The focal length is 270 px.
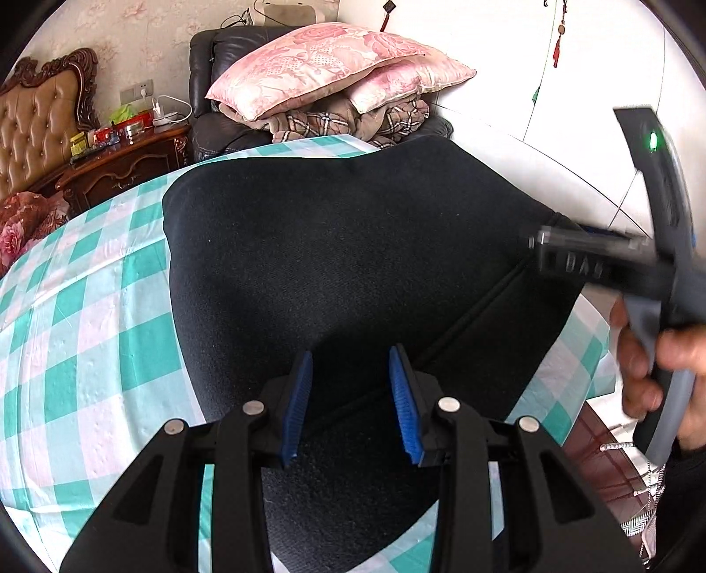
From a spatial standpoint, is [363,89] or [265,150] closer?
[265,150]

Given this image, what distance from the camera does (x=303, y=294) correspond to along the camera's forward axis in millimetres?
136

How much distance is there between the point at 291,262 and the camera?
0.148 m

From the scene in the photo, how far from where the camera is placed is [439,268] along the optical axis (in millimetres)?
150

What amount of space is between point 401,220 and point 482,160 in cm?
93.2

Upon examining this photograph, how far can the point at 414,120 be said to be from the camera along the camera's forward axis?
763mm

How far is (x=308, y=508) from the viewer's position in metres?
0.072

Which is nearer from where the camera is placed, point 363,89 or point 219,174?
point 219,174

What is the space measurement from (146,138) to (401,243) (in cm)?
107.1

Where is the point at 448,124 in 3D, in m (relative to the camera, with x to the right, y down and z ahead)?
(0.366, -0.628, 0.854)

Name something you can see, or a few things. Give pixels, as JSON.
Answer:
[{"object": "green-and-white checked tablecloth", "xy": [88, 335]}, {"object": "wooden nightstand", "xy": [123, 168]}]

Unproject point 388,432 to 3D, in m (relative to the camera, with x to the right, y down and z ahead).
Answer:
(0.013, 0.053, 0.091)

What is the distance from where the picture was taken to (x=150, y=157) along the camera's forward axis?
69.5 cm

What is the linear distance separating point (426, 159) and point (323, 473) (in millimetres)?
261

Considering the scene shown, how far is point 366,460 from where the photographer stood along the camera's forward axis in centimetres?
8.4

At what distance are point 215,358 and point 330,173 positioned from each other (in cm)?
17.1

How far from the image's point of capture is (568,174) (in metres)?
0.608

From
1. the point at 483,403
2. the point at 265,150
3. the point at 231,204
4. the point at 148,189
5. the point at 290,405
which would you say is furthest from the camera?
the point at 265,150
